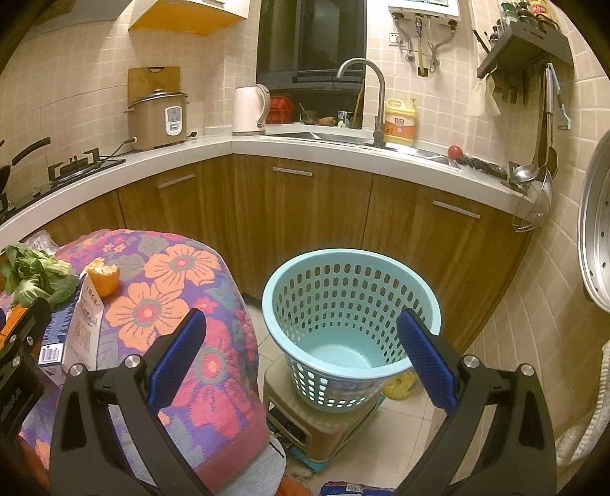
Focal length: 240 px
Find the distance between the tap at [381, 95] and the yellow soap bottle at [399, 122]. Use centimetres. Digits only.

15.4

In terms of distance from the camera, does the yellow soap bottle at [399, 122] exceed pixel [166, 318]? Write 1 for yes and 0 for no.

1

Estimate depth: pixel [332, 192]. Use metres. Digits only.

0.679

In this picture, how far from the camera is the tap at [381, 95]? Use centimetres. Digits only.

79.4

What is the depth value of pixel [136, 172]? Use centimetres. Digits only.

48.5

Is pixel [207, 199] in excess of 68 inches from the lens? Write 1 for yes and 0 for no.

0

